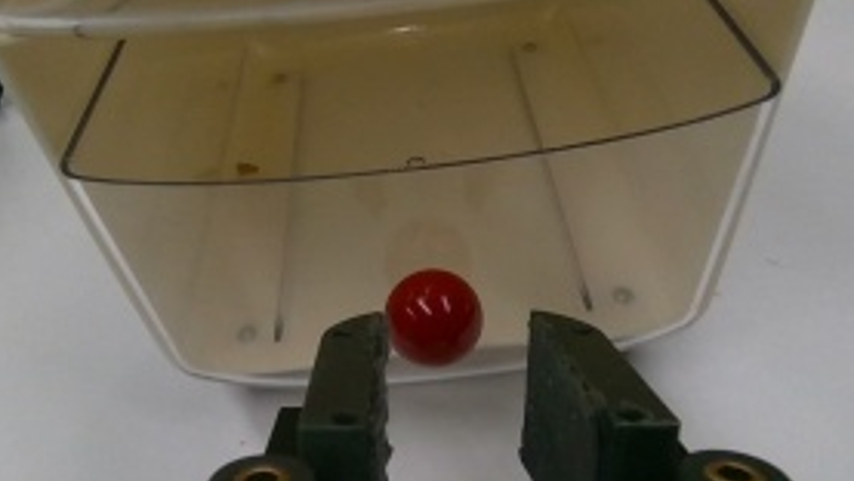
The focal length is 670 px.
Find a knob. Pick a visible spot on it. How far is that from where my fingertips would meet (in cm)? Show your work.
Where the fingertips would meet: at (452, 359), depth ~ 11.2 cm
Knob: at (436, 316), depth ~ 9.9 cm
Forward = object depth - fingertip depth = 9.9 - 11.2 = -1.3 cm
Right of the fingertips ~ -0.3 cm
Down from the fingertips ~ -0.7 cm
Straight-line distance = sqrt(forward**2 + right**2 + down**2) = sqrt((-1.3)**2 + (-0.3)**2 + (-0.7)**2) = 1.5 cm
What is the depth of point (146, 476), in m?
0.168
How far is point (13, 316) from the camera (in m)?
0.210
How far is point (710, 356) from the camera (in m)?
0.175
